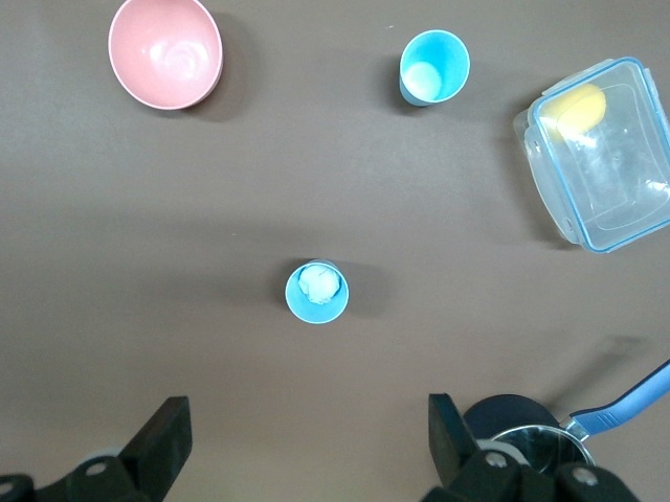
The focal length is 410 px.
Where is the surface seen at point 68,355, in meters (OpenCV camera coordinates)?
(-0.399, 0.152, 0.595)

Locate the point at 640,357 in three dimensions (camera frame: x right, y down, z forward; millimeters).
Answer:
(436, 151, 578)

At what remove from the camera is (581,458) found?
52.8cm

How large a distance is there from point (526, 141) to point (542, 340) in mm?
280

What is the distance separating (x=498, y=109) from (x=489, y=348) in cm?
33.0

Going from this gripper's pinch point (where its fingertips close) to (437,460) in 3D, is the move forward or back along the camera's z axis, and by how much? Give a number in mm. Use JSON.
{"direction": "back", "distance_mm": 29}

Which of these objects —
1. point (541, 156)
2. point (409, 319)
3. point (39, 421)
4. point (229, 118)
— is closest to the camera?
point (541, 156)

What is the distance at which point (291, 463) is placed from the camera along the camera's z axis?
620 mm

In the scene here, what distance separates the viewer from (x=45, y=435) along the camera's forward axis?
61.9 centimetres

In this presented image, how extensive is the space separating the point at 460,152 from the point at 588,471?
487 millimetres

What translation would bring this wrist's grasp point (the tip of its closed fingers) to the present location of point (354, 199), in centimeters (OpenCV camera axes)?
(3.3, -13.2, 38.4)

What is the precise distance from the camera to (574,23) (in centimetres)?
50.3

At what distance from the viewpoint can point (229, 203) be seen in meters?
0.552

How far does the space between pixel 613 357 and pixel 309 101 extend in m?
0.560

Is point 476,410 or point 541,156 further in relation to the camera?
point 476,410

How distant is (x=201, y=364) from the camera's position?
0.594m

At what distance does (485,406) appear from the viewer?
22.85 inches

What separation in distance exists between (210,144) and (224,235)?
0.123 metres

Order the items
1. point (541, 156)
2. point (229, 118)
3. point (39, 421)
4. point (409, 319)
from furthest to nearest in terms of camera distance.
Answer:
point (39, 421) → point (409, 319) → point (229, 118) → point (541, 156)

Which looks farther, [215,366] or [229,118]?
[215,366]

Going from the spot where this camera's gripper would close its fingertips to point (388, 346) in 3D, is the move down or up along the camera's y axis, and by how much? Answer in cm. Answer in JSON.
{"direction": "down", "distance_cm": 7.6}

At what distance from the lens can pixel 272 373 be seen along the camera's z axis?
1.952 feet

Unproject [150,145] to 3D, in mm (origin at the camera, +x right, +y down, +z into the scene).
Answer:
(-251, -143, 540)

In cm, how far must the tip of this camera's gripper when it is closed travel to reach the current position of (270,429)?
50.2

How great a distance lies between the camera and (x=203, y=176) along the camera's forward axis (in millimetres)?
546

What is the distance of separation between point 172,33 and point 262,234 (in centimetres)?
27.5
